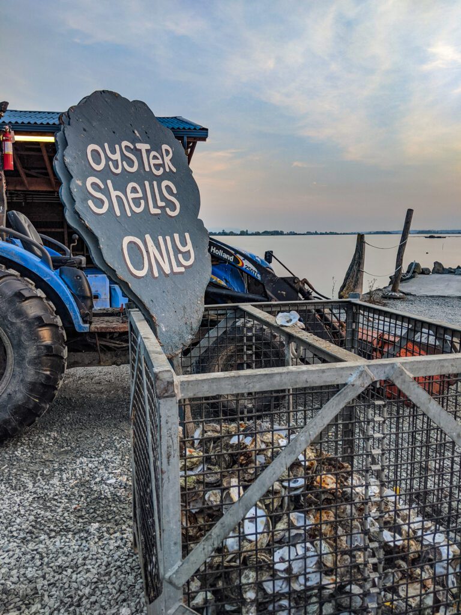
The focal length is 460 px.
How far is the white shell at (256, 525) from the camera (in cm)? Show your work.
Edges: (254, 506), (254, 541)
Real span ~ 14.0 cm
Span in pixels = 541 - 506 = 35 px
Distance = focal length * real span / span in pixels = 460 * 14.0 / 35 = 184.0 cm
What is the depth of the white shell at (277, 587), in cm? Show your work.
Edges: (263, 587), (289, 585)
Real span ~ 10.0 cm
Span in pixels = sqrt((289 - 263)**2 + (587 - 585)**2) = 26 px
Distance = focal length * real span / span in pixels = 460 * 10.0 / 26 = 176.9 cm
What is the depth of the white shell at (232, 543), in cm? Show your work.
Edges: (231, 531), (231, 553)
Real span ~ 9.0 cm
Span in pixels = 553 - 531 = 22 px
Distance = focal length * real span / span in pixels = 460 * 9.0 / 22 = 188.2 cm
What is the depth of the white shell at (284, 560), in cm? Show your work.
Edges: (285, 546), (285, 575)
Real span ~ 11.2 cm
Span in pixels = 575 - 546 = 29 px
Distance = focal length * real span / span in pixels = 460 * 11.2 / 29 = 177.7 cm
